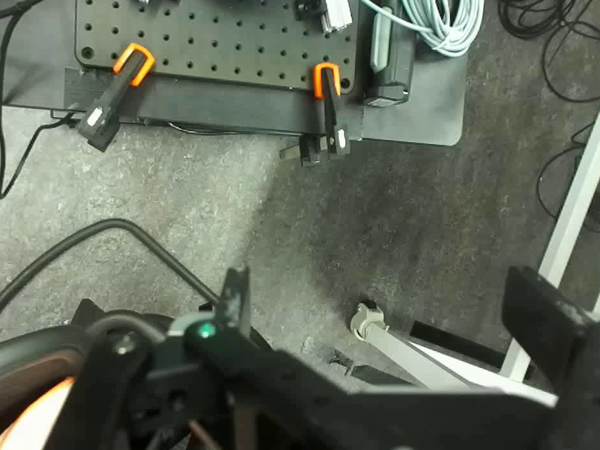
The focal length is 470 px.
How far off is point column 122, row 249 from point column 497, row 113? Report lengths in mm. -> 1185 millimeters.
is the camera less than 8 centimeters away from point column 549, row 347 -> No.
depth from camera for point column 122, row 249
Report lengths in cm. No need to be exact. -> 121 centimeters.
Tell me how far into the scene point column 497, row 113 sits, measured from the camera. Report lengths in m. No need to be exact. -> 1.50 meters.
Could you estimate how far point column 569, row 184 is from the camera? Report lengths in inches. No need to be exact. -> 63 inches.
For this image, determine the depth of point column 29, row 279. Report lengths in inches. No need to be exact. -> 45 inches.
